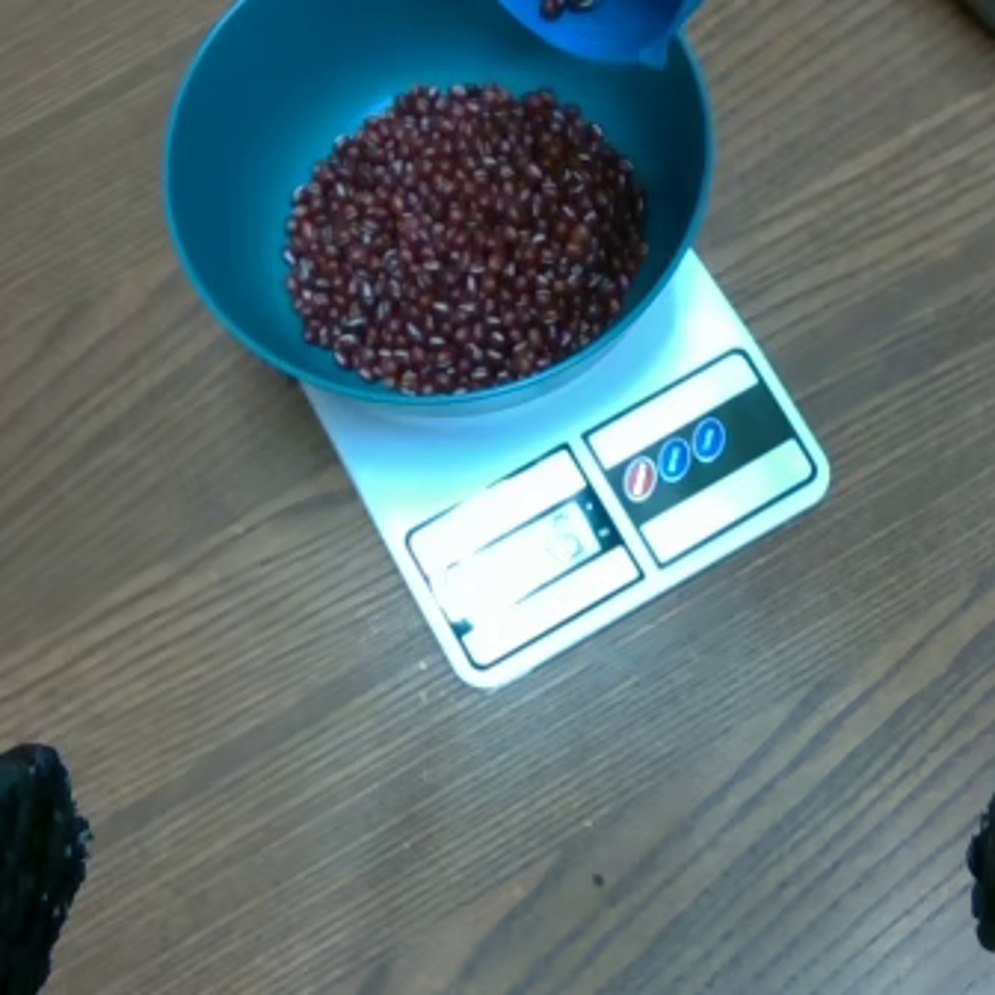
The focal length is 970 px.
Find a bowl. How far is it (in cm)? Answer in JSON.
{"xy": [371, 19], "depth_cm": 33.5}
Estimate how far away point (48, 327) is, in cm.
39.3
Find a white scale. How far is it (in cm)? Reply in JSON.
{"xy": [555, 504], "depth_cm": 34.3}
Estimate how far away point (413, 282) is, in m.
0.326
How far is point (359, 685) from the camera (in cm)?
34.8
